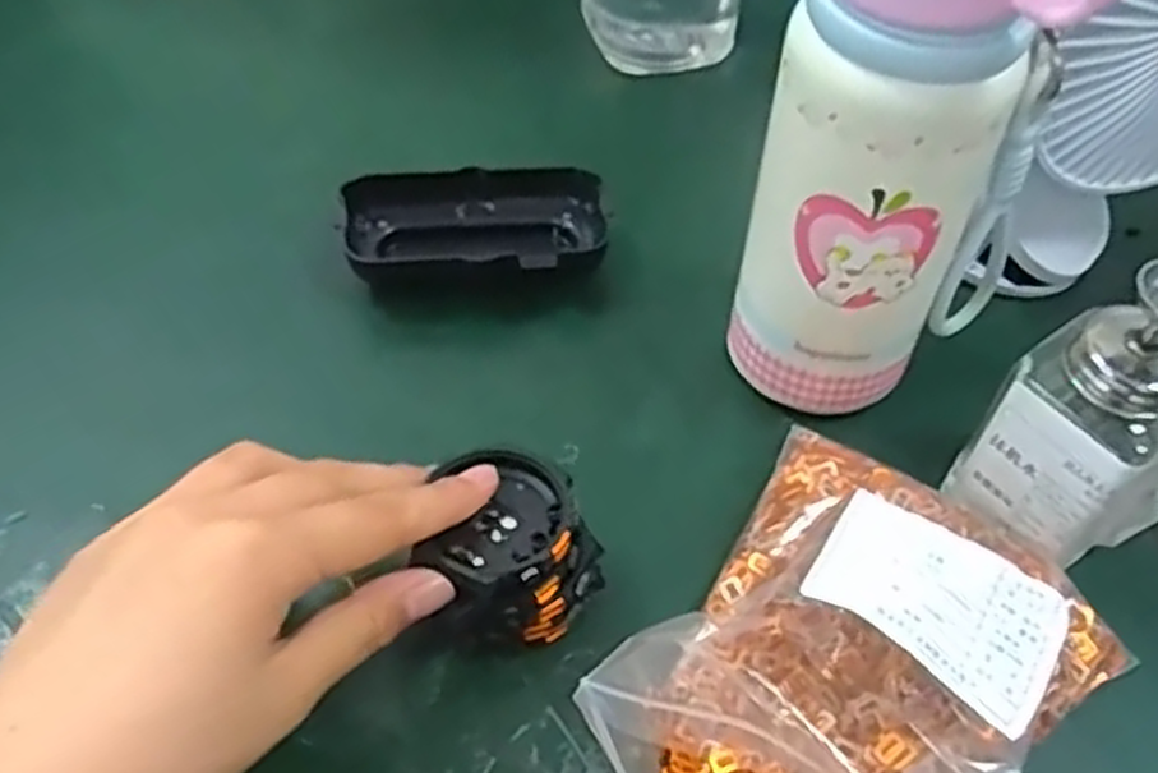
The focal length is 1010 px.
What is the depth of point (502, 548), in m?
0.309
